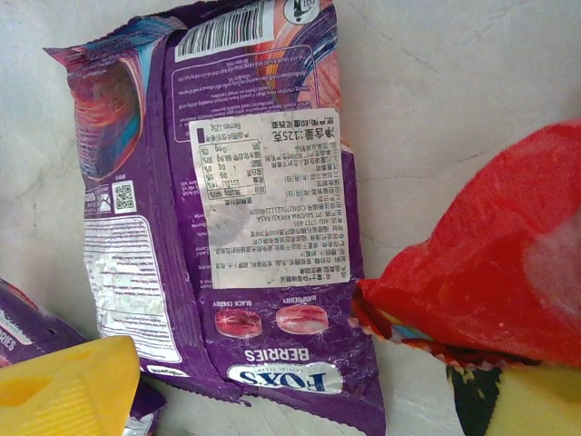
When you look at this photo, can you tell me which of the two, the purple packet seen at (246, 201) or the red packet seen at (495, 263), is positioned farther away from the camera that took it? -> The purple packet.
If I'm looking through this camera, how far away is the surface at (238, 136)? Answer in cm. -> 11.7 cm.
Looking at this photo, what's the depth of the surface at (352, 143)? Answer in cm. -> 13.0 cm.
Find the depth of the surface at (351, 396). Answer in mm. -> 127 mm.
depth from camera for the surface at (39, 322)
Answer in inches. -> 7.2 in.
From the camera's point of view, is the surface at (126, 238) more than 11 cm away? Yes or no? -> Yes.
